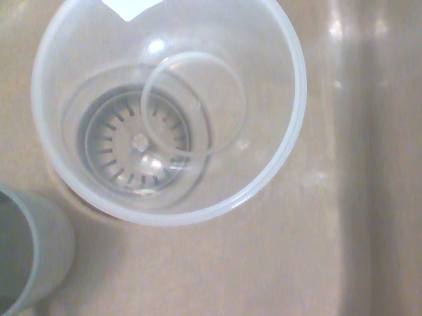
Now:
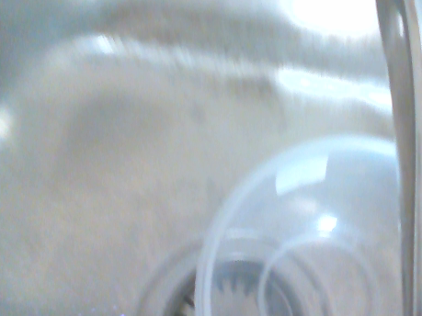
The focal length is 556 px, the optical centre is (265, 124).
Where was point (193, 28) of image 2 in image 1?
out of view
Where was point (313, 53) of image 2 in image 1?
out of view
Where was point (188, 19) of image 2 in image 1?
out of view
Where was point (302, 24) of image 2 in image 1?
out of view
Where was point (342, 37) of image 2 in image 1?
out of view
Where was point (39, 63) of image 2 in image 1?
out of view
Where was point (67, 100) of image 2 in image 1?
out of view
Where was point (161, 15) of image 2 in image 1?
out of view
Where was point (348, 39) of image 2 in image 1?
out of view
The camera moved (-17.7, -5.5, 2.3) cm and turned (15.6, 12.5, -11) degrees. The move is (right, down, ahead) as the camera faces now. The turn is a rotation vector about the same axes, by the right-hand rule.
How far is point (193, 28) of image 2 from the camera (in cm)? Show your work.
Same point in image 1: out of view, so can't triangulate
Depth: about 34.0 cm
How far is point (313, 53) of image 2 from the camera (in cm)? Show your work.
Same point in image 1: out of view, so can't triangulate
Depth: about 34.8 cm
